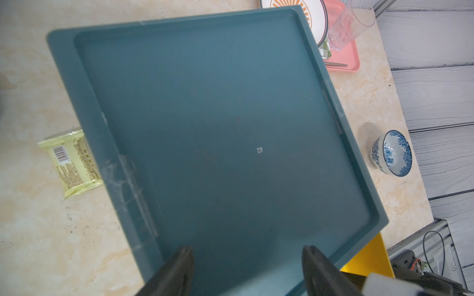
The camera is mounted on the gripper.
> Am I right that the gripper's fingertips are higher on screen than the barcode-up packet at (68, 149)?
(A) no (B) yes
A
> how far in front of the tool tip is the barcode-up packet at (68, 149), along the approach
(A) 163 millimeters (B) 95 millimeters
A
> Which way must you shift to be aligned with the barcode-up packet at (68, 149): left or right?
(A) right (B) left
B
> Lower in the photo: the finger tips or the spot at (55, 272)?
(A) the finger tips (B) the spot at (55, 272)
B
